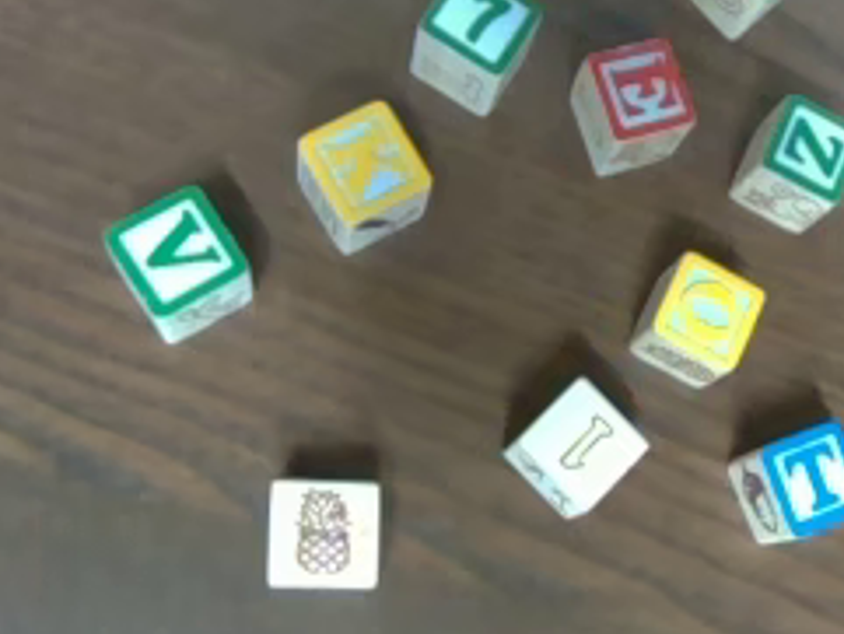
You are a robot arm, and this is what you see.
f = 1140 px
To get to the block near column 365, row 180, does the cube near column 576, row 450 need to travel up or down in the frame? up
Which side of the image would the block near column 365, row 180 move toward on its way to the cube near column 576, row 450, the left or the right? right
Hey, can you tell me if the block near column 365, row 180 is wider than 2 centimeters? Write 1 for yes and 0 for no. 1
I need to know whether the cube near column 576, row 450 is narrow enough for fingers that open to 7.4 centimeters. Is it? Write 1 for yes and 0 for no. 1
